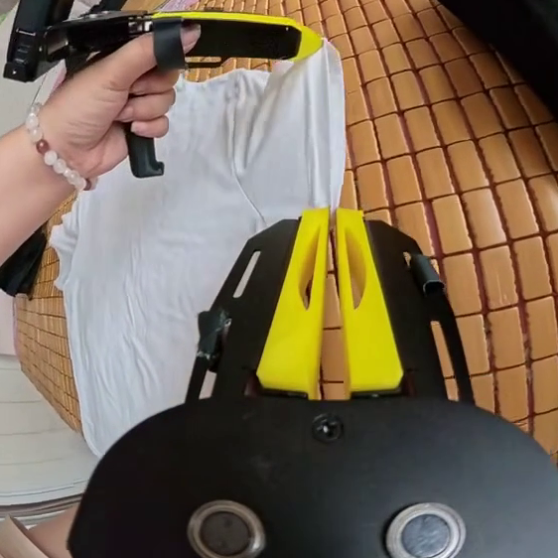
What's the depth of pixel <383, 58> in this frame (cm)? About 16.9 centimeters.
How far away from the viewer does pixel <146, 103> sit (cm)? It's 14.8 centimeters away.
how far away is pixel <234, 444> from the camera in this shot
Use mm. Looks like 51 millimeters.
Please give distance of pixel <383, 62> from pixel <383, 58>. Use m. I'd say 0.005 meters.
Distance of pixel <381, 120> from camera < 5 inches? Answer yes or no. No
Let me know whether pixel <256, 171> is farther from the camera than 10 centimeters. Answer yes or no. Yes
